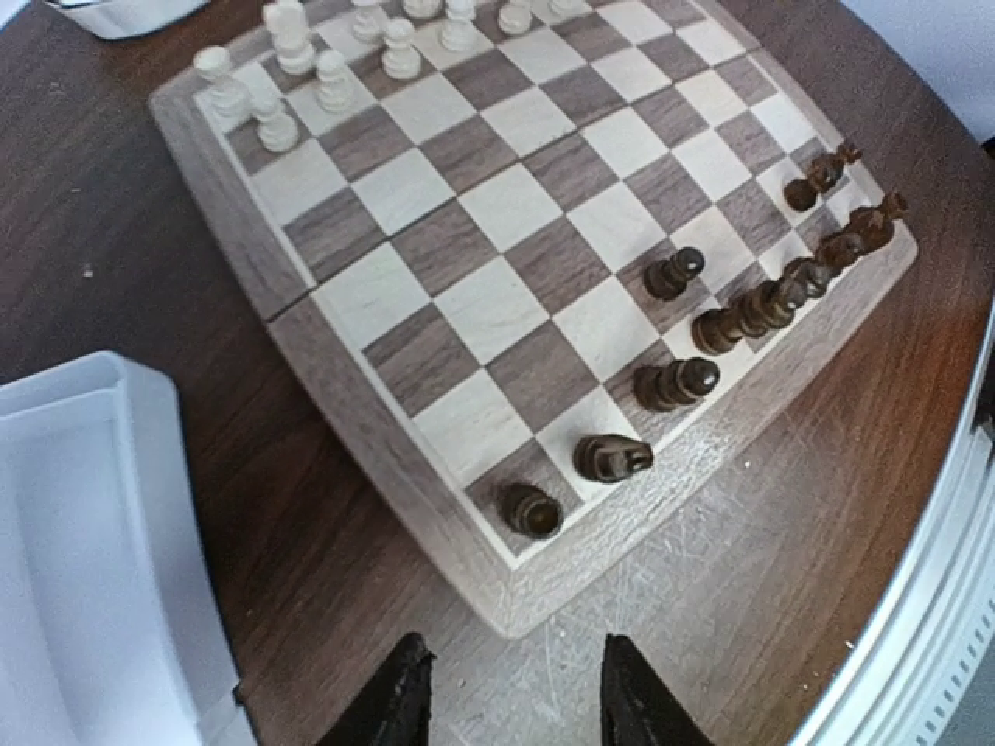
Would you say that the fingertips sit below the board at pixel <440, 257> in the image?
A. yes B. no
A
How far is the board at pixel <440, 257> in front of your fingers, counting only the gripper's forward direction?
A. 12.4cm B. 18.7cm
A
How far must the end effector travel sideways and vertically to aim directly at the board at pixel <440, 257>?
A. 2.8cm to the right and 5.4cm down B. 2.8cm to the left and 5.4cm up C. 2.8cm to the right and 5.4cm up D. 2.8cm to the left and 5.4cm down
B
